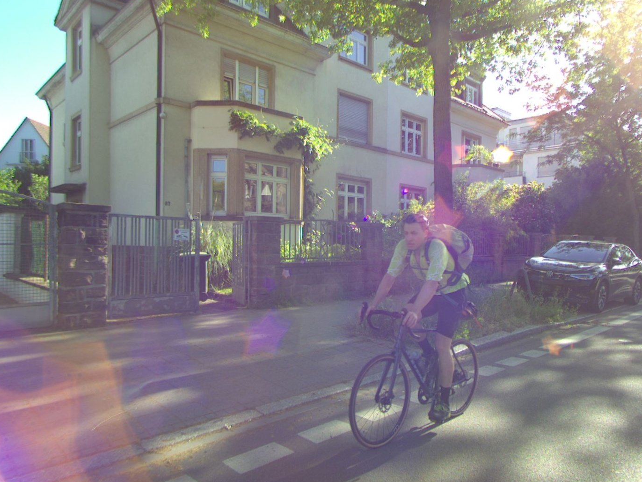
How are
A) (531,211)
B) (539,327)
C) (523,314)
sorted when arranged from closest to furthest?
1. (539,327)
2. (523,314)
3. (531,211)

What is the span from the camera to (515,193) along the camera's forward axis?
21.8 meters

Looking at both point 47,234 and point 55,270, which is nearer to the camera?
point 55,270

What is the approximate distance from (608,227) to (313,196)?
1868cm

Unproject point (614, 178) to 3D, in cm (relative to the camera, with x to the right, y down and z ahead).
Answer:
(1718, -352, 2729)

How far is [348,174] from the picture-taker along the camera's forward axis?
60.0 ft

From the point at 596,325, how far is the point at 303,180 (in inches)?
388

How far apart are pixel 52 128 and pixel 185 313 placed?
18.1m

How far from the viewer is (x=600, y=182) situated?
27047 mm

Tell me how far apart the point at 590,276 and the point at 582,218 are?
18.4 meters

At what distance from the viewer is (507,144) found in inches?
1657

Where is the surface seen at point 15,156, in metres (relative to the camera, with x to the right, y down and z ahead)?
(-34.95, -9.33, 53.05)

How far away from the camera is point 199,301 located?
854 cm

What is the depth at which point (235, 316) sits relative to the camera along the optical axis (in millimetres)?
8072

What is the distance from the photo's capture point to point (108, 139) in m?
16.2

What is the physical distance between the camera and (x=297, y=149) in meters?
14.8

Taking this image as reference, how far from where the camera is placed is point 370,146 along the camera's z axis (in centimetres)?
1914

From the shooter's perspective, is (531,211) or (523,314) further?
(531,211)

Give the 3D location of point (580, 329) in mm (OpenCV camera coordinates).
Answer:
(4672, 1540, 8371)

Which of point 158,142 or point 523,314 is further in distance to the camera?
point 158,142

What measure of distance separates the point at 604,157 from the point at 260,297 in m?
27.4

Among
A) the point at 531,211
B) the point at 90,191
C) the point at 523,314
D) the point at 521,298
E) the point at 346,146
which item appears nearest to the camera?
the point at 523,314

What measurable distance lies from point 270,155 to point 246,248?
17.9 ft
